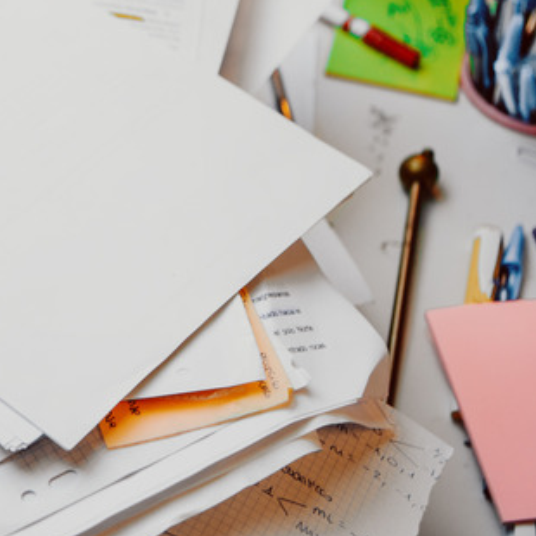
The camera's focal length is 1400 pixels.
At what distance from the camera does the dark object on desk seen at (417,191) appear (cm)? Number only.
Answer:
64.4
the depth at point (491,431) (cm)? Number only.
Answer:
57.3
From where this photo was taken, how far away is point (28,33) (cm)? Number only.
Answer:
60.5
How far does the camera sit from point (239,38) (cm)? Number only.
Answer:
65.2
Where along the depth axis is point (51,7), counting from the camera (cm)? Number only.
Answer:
61.7
